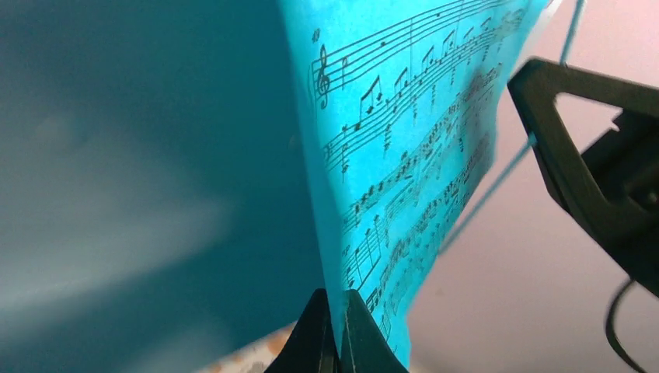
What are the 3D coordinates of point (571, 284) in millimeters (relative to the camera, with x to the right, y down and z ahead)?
(398, 163, 550)

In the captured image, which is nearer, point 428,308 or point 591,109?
point 591,109

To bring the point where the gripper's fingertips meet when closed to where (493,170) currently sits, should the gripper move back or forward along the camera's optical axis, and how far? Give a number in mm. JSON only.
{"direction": "forward", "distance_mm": 460}

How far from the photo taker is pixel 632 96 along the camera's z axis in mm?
126

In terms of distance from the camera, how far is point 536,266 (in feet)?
1.858

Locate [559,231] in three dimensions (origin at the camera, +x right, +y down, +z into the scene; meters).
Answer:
(0.368, 0.073, 0.536)

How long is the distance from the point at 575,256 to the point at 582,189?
1.663ft

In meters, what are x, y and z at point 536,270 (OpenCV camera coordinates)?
(0.350, 0.144, 0.568)

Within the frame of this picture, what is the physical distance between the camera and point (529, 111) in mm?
135

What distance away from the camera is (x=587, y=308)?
55.0 centimetres

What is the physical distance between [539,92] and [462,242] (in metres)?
0.522

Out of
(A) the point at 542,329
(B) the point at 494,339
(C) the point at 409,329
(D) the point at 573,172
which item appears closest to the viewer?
(D) the point at 573,172

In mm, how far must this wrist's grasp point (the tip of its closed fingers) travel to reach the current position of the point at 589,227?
116

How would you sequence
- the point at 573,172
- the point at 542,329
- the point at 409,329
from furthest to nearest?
the point at 409,329
the point at 542,329
the point at 573,172

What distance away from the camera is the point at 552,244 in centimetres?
54.6

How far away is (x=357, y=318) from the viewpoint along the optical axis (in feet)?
0.235

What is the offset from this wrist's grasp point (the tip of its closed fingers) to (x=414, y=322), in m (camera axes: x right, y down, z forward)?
(0.173, 0.250, 0.604)

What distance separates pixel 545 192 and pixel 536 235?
7.6 centimetres

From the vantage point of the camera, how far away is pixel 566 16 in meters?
0.450

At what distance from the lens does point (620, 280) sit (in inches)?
20.42

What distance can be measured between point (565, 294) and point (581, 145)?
0.256 meters

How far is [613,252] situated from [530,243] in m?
0.482

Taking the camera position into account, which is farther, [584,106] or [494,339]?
[494,339]

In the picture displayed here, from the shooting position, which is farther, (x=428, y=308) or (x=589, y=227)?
(x=428, y=308)

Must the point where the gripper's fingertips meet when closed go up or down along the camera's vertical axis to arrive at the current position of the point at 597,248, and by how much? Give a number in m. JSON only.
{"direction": "down", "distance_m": 0.064}

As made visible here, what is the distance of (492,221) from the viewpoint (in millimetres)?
578

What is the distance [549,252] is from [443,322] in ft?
0.797
